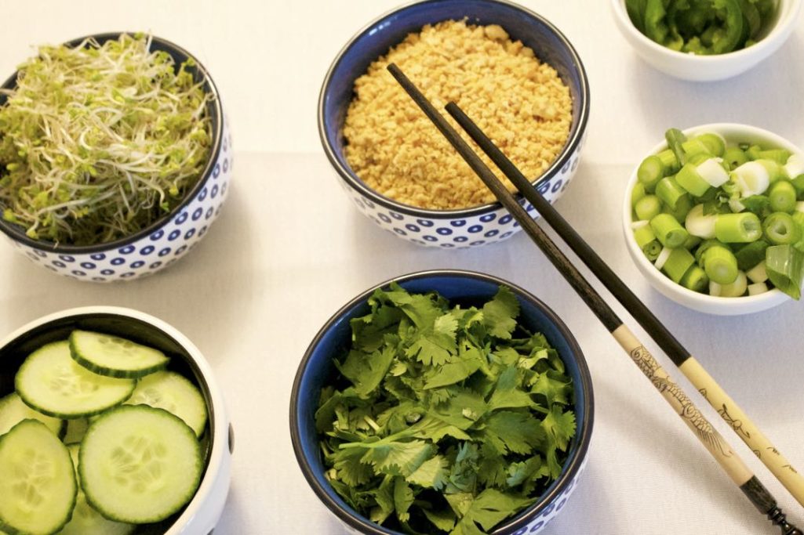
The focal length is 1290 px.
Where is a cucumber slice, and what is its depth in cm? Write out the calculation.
Location: (139, 464)
Endpoints: (78, 469), (201, 460)
Span in the image = √((201 - 78)² + (469 - 460)²) = 123 px
Real span ≈ 4.7 cm
Depth = focal length · real span / span in the image = 1290 · 4.7 / 123 = 49.3 cm
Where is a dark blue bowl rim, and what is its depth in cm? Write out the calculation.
Location: (512, 522)
Endpoints: (290, 421), (591, 395)
Span in the image = √((591 - 290)² + (421 - 395)²) = 302 px
Real span ≈ 11.3 cm
Depth = focal length · real span / span in the image = 1290 · 11.3 / 302 = 48.3 cm
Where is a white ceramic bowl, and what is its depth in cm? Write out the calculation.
Location: (677, 288)
Endpoints: (689, 308), (727, 123)
Span in the image = √((727 - 689)² + (308 - 123)²) = 189 px
Real span ≈ 7.8 cm
Depth = focal length · real span / span in the image = 1290 · 7.8 / 189 = 53.2 cm
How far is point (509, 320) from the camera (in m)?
0.521
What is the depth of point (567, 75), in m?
0.582
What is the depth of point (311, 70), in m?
0.659
